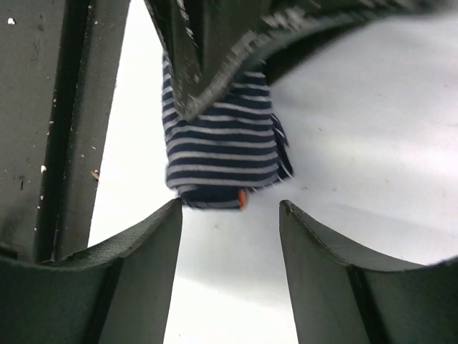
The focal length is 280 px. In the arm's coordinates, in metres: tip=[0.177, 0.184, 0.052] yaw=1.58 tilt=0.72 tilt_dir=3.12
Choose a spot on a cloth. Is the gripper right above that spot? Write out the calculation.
Cloth: pixel (227, 154)
Spot straight below the gripper: (230, 205)
Error right in the image ≈ -0.001 m
Error up in the image ≈ 0.028 m
Image right, in the arm's axes = (cos(yaw), sin(yaw)) = (cos(1.58), sin(1.58)) = (-0.009, 1.000)
Image up, in the arm's axes = (-sin(yaw), cos(yaw)) = (-1.000, -0.009)
Move = error right × image right + error up × image up = -0.001 × (-0.009, 1.000) + 0.028 × (-1.000, -0.009) = (-0.028, -0.001) m
Target = tip + move = (0.177, 0.184) + (-0.028, -0.001) = (0.149, 0.183) m
Distance to move = √((-0.028)² + (-0.001)²) = 0.028 m
Lined up (within 0.02 m)? 0.028 ≥ 0.02, so no
